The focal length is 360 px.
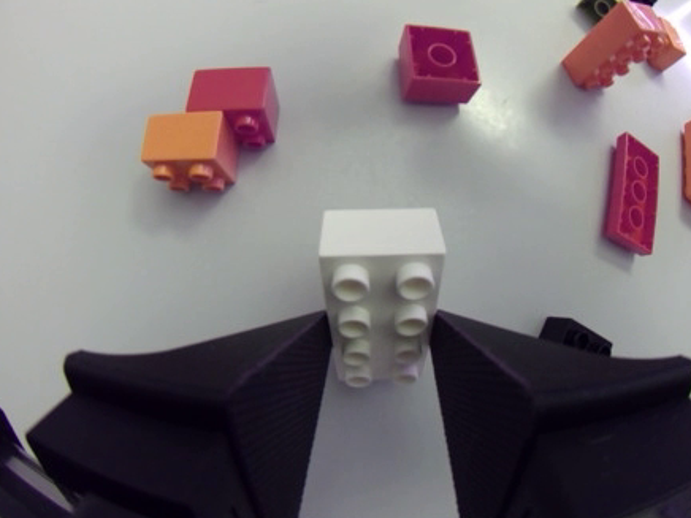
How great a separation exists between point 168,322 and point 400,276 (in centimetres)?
10.5

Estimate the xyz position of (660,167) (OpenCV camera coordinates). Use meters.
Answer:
(0.200, -0.054, 0.159)

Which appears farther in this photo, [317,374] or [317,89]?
[317,89]

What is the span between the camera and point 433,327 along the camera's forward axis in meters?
0.10

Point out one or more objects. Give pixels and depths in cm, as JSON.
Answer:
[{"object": "white brick", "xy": [382, 266], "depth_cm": 8.9}]

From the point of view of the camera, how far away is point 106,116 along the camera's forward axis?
0.15 meters

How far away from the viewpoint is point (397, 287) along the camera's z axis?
91mm

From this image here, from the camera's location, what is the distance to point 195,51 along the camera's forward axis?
0.15 meters

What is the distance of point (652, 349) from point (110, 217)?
0.30 meters

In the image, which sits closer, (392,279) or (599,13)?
(392,279)

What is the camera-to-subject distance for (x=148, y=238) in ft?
0.47

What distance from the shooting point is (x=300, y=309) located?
0.14m

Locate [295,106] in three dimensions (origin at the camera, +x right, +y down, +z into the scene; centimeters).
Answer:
(-2.3, -6.7, 15.0)

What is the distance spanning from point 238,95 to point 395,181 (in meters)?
0.07

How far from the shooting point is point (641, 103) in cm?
16.3

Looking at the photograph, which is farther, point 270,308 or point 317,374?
point 270,308

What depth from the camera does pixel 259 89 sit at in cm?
11.8

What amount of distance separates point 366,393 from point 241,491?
0.10 m
